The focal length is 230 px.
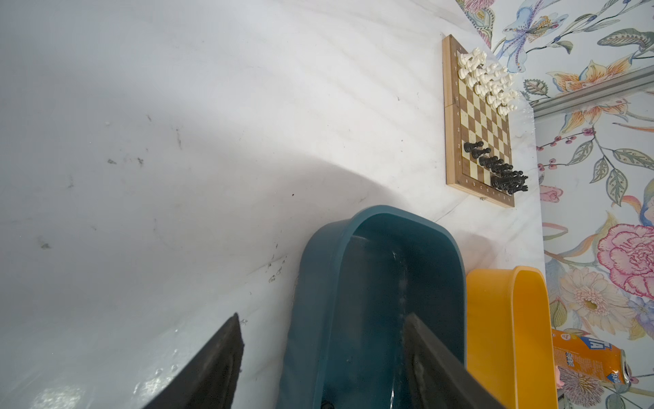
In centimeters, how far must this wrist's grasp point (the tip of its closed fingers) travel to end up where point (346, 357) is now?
14.6

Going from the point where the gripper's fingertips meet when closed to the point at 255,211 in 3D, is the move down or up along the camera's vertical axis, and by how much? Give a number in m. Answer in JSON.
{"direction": "up", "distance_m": 0.041}

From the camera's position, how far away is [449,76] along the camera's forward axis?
0.372 m

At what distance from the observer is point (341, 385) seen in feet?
0.670

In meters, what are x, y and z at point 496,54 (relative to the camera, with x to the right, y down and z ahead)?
(0.450, -0.353, 0.598)

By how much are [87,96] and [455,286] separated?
31.0cm

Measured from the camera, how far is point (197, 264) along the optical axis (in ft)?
0.503

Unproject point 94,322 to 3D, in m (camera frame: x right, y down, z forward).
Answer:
(-0.124, 0.062, 0.123)

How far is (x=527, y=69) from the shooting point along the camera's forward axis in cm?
63.3

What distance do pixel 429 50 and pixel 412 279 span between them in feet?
1.078

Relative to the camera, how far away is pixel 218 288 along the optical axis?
159 millimetres

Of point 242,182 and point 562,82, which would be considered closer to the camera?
point 242,182

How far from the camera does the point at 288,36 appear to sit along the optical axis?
21.3 centimetres

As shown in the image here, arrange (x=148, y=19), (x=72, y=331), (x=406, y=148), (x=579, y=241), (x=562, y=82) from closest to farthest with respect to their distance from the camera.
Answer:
1. (x=72, y=331)
2. (x=148, y=19)
3. (x=406, y=148)
4. (x=579, y=241)
5. (x=562, y=82)

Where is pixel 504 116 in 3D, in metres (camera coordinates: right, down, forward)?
(0.390, -0.167, 0.494)

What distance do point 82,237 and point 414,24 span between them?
439mm

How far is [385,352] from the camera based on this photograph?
239 millimetres

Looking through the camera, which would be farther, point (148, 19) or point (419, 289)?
point (419, 289)

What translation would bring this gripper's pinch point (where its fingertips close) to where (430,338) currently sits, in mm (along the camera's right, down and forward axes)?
(37, -6, -16)

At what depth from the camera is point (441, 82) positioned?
37.7 centimetres

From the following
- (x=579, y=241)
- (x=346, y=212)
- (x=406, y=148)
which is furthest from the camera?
(x=579, y=241)

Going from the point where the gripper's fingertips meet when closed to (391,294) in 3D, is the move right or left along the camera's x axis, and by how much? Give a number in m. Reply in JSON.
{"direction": "right", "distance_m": 0.074}

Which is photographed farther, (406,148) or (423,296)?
(406,148)

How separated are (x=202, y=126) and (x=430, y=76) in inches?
13.50

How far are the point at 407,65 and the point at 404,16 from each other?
0.072m

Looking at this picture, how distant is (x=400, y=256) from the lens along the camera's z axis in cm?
26.0

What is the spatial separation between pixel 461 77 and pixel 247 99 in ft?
1.201
